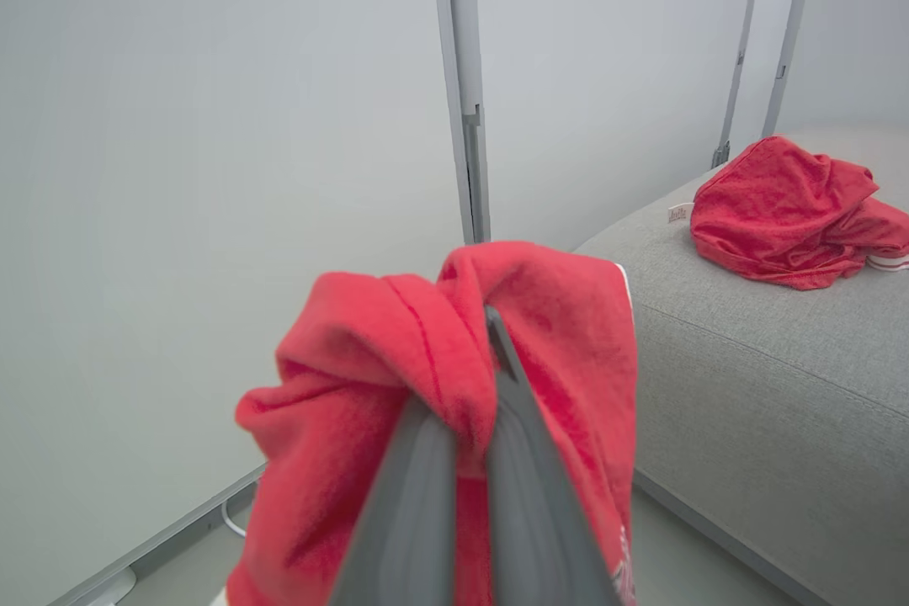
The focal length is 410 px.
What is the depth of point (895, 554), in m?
0.308
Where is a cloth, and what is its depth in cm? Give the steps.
Location: (789, 221)
Opposite edges: (789, 285), (836, 160)
Size in the image = sqrt((836 - 789)^2 + (285 - 160)^2) = 134 px
Real size: about 13.4 cm
Depth = focal length * real size / size in the image = 410 * 13.4 / 134 = 41.0 cm
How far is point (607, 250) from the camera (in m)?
0.547
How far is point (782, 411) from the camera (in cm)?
35.6
